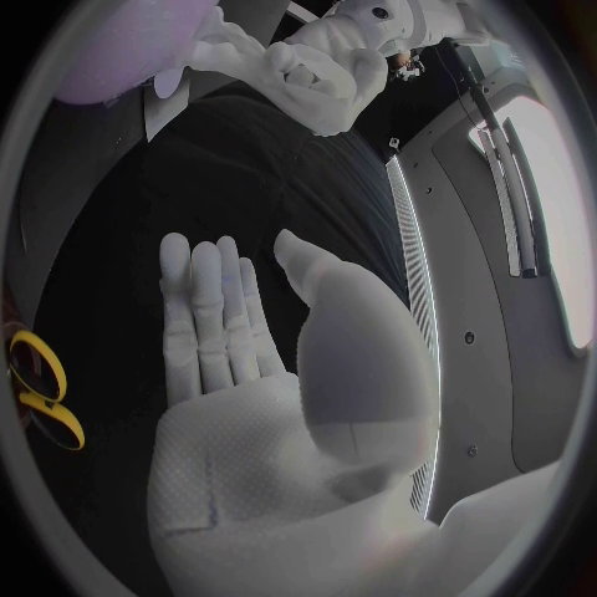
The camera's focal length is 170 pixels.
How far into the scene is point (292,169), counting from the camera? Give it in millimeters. 809 mm or so.
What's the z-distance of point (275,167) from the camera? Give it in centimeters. 74.0 cm from the camera.
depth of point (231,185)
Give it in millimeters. The camera is 591 mm from point (231,185).
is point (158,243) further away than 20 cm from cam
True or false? true
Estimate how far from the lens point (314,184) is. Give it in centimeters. I'd estimate 87.6 cm.
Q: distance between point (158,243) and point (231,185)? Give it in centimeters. Roughly 33.6 cm.
